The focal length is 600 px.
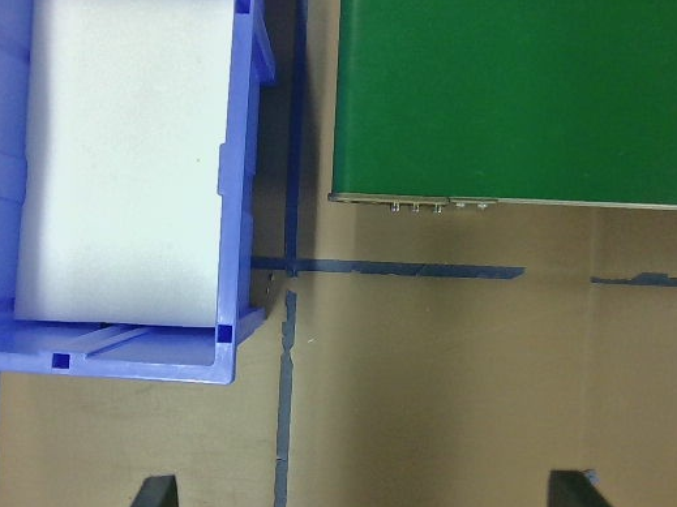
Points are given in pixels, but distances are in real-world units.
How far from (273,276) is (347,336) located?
77 mm

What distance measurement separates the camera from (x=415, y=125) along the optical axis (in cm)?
41.5

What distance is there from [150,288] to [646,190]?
1.159 ft

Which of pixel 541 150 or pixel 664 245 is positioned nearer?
pixel 541 150

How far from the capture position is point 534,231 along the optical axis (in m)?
0.482

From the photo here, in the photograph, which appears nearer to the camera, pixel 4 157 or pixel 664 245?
pixel 4 157

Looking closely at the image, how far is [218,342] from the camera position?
1.130 feet

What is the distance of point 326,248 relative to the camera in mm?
483

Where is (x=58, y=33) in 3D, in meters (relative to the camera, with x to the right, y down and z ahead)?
(-0.211, -0.166, 0.450)

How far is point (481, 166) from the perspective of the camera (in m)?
0.414

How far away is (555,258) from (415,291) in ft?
0.366

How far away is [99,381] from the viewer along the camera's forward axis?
484 mm

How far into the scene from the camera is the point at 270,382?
48.2cm

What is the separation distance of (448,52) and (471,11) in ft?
0.104

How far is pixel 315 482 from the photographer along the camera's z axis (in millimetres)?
481

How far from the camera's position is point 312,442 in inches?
18.95

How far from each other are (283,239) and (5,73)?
233mm

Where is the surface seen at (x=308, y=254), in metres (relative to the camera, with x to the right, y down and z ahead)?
(-0.024, 0.001, 0.483)

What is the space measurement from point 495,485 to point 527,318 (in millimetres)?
135

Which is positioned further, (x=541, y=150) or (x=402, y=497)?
(x=402, y=497)

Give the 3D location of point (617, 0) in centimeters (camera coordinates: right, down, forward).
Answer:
(18.6, -16.9, 41.5)
